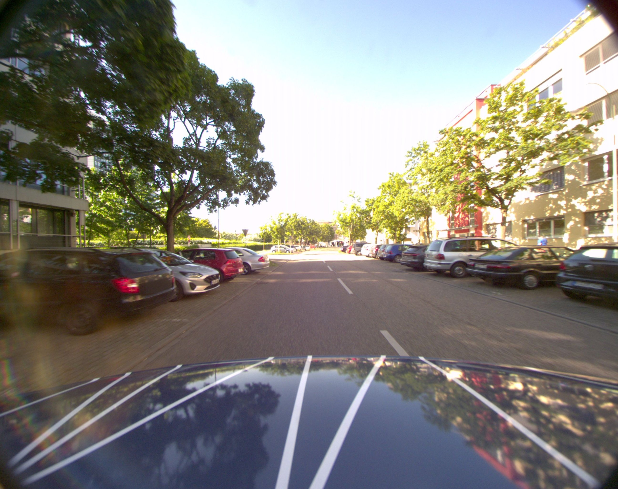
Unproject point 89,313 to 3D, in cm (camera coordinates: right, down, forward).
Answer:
(-372, 113, 366)

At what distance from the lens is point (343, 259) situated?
2258 centimetres

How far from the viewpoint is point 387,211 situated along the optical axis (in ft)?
101

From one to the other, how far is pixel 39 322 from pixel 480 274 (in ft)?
36.6

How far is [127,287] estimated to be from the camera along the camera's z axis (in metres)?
3.93

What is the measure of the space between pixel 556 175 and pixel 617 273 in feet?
63.8

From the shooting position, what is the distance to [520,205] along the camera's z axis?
18.2 m

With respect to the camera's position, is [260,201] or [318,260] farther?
[318,260]

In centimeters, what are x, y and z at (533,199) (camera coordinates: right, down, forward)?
(1757, -371, 1706)

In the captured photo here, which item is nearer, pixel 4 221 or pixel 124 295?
pixel 124 295

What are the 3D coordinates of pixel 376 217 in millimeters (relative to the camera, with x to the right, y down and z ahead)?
(9800, -4268, 31928)

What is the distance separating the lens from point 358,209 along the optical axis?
1711 inches

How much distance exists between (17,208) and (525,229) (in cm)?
3557

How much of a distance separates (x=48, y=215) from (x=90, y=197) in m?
7.49

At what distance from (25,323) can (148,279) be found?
179cm

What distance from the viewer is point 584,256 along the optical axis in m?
5.20

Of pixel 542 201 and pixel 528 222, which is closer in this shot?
pixel 542 201

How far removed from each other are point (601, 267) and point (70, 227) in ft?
90.3

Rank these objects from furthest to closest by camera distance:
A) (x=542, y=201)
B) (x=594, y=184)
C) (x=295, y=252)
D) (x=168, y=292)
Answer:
(x=295, y=252)
(x=542, y=201)
(x=594, y=184)
(x=168, y=292)

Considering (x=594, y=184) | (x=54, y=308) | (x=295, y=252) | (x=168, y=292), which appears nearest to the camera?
(x=54, y=308)

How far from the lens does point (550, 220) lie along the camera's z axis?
1601cm

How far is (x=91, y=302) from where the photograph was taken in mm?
3632

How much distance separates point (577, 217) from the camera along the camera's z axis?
14.3m
